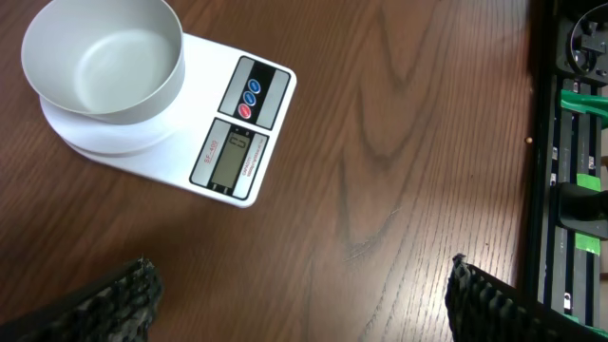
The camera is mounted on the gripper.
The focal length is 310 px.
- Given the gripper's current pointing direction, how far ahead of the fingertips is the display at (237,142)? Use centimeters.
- Approximately 21.0 centimeters
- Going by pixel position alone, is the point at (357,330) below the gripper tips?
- Yes
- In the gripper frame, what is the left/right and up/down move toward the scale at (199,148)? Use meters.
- 0.099 meters to the left, 0.036 meters down
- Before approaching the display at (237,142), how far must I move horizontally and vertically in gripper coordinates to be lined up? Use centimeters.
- 6.6 centimeters to the left, 3.5 centimeters down
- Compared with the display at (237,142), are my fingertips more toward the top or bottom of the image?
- Bottom
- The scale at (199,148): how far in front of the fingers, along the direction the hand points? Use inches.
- Approximately 7.8 inches
